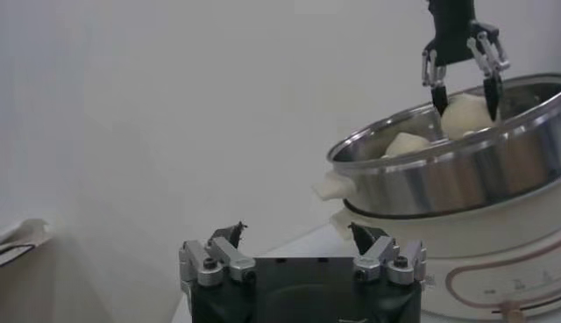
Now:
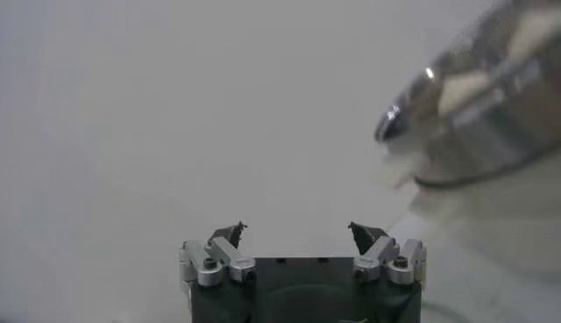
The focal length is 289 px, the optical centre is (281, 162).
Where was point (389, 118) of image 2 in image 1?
[346, 143]
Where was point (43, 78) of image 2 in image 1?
out of view
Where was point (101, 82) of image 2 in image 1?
out of view
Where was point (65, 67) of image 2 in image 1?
out of view
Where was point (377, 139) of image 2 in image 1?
[330, 156]
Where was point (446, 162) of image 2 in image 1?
[369, 196]
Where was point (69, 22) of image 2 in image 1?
out of view
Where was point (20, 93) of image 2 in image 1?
out of view
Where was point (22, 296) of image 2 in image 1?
out of view
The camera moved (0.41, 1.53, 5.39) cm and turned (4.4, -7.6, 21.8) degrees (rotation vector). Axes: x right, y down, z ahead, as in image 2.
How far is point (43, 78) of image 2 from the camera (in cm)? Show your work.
In image 1: out of view, so can't triangulate
Depth: about 53.1 cm
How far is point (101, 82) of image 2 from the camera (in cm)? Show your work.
In image 1: out of view, so can't triangulate
Depth: about 53.8 cm
